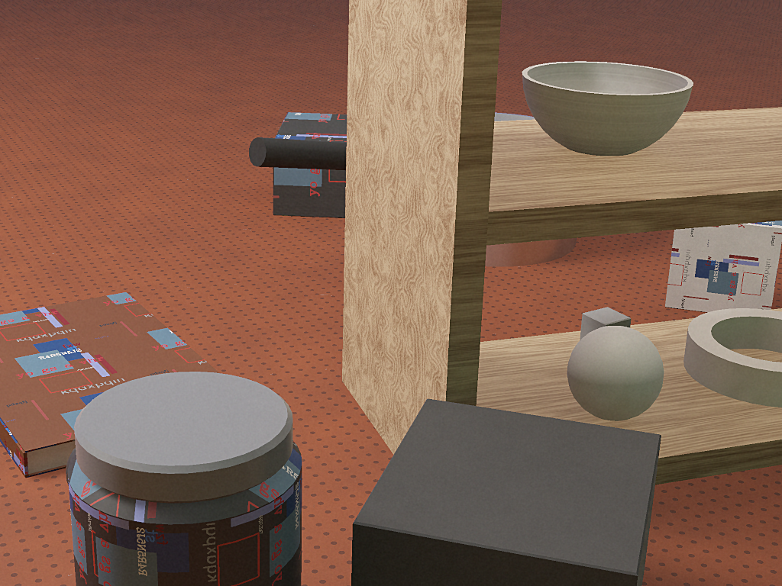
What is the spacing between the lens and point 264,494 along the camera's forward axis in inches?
17.12

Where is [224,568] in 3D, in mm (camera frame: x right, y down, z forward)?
(-59, 98, 431)

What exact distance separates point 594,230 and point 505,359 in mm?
205

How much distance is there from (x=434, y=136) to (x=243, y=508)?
0.245 meters

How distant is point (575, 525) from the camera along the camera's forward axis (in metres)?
0.501

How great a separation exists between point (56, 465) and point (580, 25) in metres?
1.807

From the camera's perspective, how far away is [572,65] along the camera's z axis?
0.747 metres

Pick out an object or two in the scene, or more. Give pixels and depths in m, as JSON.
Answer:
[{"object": "jar", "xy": [186, 484], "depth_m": 0.418}, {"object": "box", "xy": [724, 267], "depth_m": 0.925}]

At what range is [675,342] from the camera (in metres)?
0.840

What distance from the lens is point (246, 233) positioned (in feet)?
3.566

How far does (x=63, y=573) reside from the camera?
0.592 m

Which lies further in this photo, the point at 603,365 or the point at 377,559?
the point at 603,365

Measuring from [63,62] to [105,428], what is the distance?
4.815 ft

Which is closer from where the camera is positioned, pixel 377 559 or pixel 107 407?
pixel 107 407

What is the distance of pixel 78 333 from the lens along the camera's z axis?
824 mm

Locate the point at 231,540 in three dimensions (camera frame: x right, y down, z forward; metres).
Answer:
(-0.057, 0.088, 0.428)

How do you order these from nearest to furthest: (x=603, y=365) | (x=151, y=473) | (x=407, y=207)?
(x=151, y=473) → (x=407, y=207) → (x=603, y=365)

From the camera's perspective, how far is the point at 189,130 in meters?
1.433
